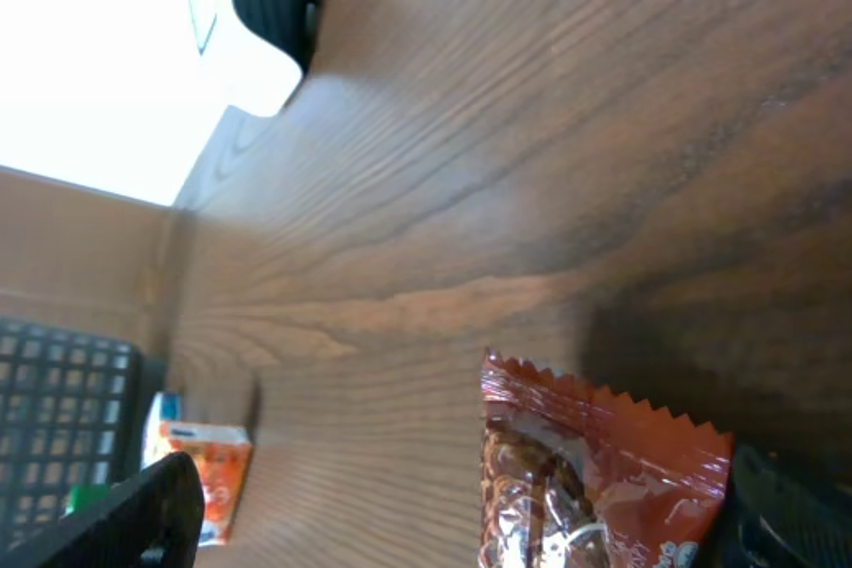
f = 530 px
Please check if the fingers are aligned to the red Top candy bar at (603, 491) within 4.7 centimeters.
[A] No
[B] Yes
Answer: [B]
